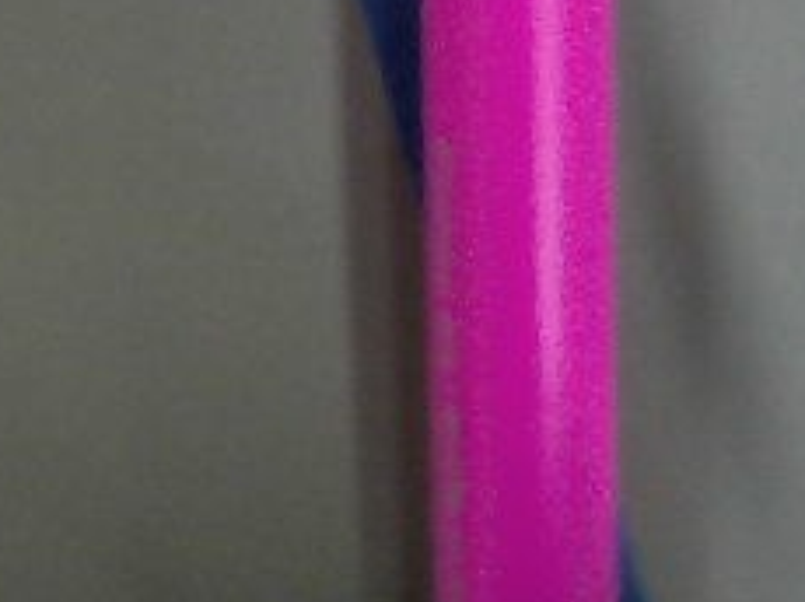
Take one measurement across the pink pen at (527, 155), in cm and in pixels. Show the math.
Physical span ~ 1.5 cm
Opposite edges: (427, 156), (612, 155)
Span in the image = sqrt((612 - 427)**2 + (156 - 155)**2) = 185 px
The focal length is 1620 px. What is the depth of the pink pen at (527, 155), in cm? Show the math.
Distance = focal length * physical span / span in the image = 1620 * 1.5 / 185 = 13.1 cm
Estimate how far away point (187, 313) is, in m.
0.145
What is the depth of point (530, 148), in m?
0.129
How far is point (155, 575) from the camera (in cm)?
14.9
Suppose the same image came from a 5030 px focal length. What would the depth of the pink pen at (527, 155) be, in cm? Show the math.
Distance = focal length * physical span / span in the image = 5030 * 1.5 / 185 = 40.8 cm
